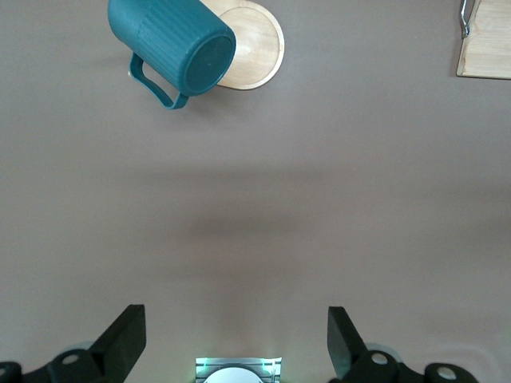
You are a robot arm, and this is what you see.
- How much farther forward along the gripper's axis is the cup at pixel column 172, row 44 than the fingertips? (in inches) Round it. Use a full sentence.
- The forward distance from the fingertips along the approach axis to the cup at pixel column 172, row 44 is 5in.
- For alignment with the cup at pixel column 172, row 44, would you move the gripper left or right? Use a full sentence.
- With the gripper as reference, the cup at pixel column 172, row 44 sits to the left.
